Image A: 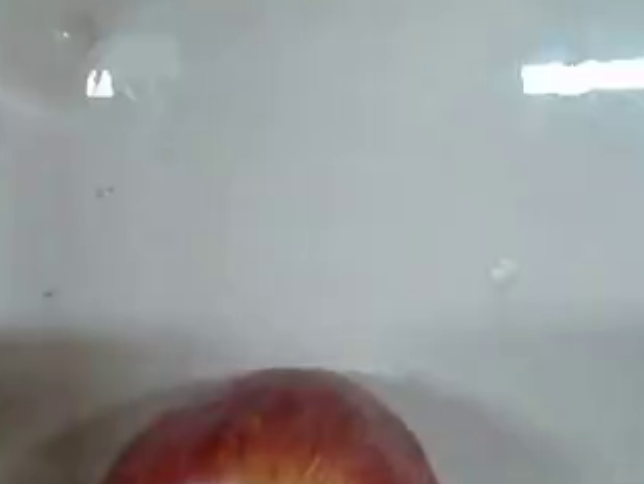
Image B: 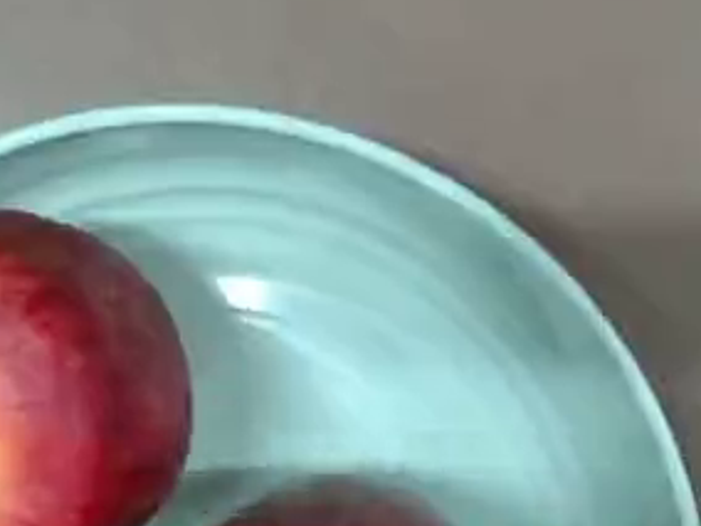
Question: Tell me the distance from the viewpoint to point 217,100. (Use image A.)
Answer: About 19.1 cm.

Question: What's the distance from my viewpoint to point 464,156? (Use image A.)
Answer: About 19.0 cm.

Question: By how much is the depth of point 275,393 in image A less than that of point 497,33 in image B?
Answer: 4.3 cm.

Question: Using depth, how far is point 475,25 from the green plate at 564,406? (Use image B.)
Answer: About 7.7 cm.

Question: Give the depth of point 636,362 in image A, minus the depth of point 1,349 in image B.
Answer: 4.6 cm.

